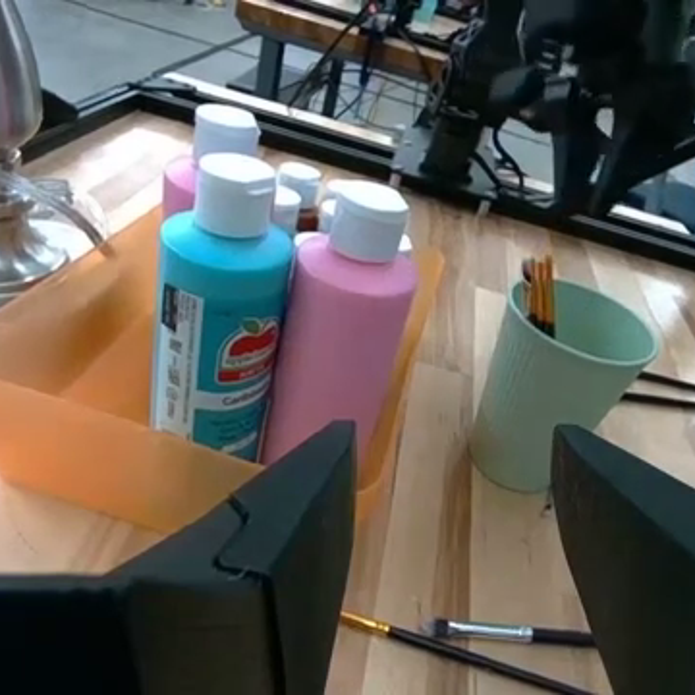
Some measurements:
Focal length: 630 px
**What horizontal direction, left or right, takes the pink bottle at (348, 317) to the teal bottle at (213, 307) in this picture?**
left

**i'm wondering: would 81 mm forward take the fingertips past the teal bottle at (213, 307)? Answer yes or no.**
no

